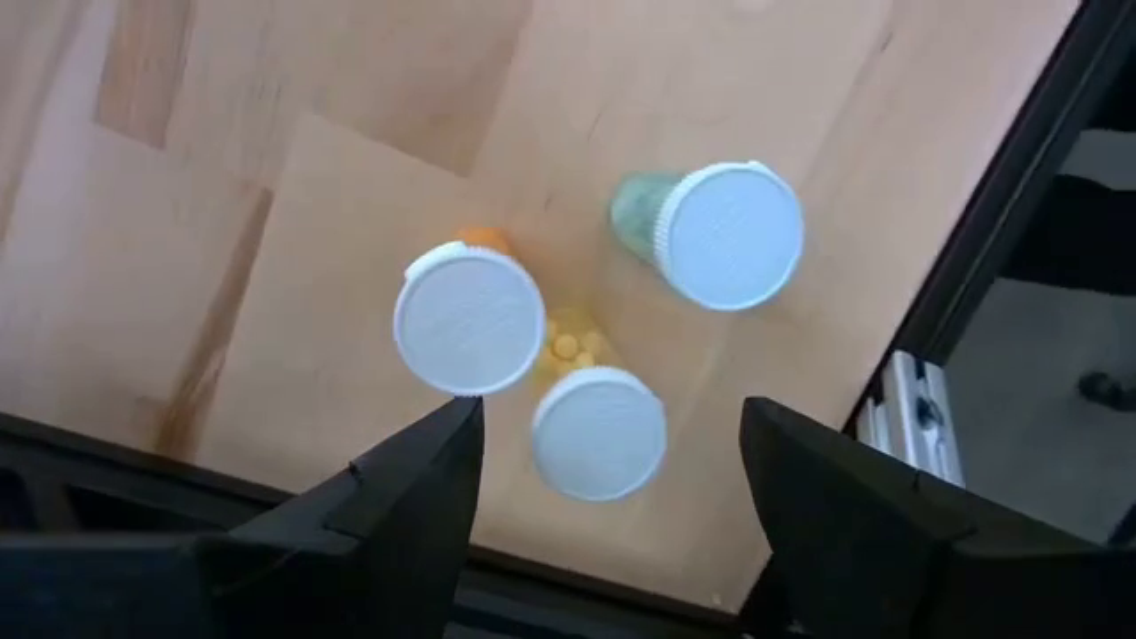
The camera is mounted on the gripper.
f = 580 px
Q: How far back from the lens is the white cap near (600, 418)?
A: I'd say 4.8 inches.
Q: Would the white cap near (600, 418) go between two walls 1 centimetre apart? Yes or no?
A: no
